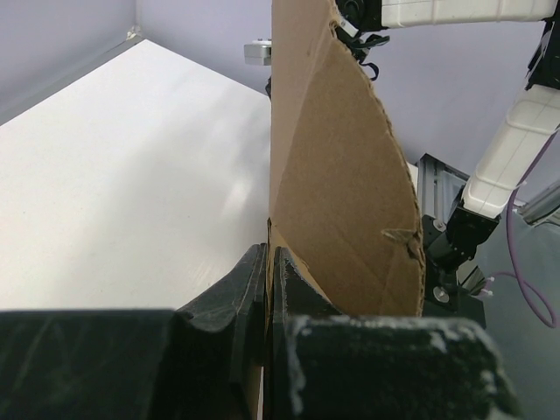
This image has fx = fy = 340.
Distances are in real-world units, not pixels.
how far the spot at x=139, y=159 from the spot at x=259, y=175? 203 millimetres.
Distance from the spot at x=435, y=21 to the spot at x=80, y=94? 581 millimetres.
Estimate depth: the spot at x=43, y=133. 531 millimetres.
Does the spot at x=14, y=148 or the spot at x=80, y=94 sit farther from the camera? The spot at x=80, y=94.
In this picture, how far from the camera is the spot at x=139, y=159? 559 millimetres.
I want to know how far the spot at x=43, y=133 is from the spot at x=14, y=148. 48 millimetres.
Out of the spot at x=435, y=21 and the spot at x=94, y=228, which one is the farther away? The spot at x=94, y=228.
